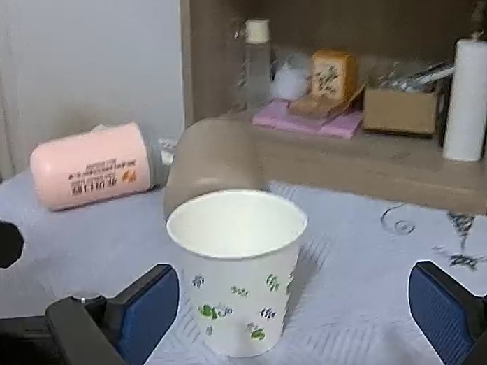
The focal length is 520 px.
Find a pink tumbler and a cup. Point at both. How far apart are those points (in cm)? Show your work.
Pink tumbler: at (97, 165), depth ≈ 41.7 cm
Cup: at (237, 238), depth ≈ 30.0 cm
Offset in the image plane ≈ 13.7 cm
Depth offset = 41.7 − 30.0 = 11.7 cm
Straight-line distance = √(offset in the image plane² + depth offset²) = √(13.7² + 11.7²) = 18.0 cm
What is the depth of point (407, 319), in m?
0.318
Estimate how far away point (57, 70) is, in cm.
134.0
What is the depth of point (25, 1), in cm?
128.9
